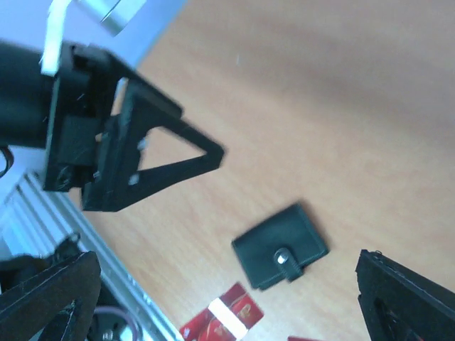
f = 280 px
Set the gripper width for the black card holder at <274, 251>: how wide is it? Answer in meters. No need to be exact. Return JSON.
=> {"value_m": 0.10}
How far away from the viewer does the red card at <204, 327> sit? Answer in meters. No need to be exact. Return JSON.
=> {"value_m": 0.38}
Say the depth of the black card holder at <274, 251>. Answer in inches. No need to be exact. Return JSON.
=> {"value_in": 14}
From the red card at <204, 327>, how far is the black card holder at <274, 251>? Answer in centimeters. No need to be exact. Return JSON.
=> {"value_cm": 14}
